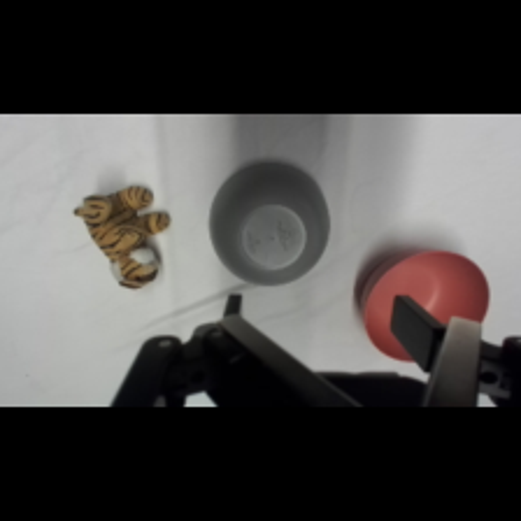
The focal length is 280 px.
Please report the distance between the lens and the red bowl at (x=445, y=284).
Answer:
~44.7 centimetres.
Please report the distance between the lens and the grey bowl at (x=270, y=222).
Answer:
~35.2 centimetres.
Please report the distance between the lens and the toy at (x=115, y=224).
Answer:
~35.6 centimetres.
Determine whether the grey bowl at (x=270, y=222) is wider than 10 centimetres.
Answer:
Yes.
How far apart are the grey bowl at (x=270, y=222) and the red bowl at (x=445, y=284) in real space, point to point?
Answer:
~30.9 centimetres.
